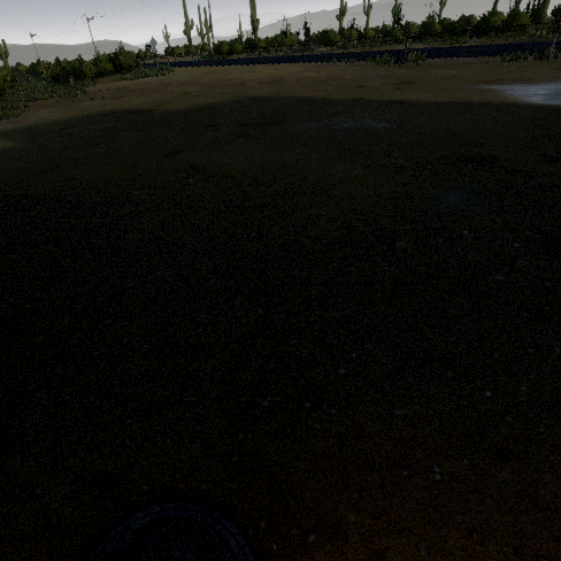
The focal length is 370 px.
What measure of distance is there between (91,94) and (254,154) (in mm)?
21176

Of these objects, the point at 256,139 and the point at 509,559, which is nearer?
the point at 509,559

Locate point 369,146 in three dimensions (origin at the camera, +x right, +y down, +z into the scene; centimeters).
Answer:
(168, -262, 730)

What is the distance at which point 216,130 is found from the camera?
9840 mm

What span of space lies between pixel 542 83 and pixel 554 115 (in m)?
4.56

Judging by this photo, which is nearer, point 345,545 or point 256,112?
point 345,545

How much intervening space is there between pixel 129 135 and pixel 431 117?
7.98 metres

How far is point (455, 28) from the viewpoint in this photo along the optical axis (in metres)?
29.1

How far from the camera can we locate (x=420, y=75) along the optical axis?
1532 cm

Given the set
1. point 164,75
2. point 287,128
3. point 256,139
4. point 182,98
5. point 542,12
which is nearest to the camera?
point 256,139

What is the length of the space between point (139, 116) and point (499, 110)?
11.4 m

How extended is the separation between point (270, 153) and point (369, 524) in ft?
22.1

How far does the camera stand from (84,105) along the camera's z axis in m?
18.1

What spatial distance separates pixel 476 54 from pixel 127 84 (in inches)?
865

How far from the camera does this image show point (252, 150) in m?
7.70

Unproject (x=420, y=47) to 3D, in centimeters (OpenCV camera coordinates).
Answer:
(1034, -1766, 2874)

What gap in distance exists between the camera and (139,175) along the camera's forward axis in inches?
269

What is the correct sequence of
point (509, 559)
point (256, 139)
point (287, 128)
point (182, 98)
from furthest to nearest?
point (182, 98) > point (287, 128) > point (256, 139) > point (509, 559)

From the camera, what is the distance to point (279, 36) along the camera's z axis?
173 ft

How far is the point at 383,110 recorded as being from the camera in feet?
33.4

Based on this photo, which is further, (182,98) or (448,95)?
(182,98)

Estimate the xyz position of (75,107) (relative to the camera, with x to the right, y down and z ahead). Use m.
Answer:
(-10.42, -8.74, 17.80)

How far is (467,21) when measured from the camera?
183ft
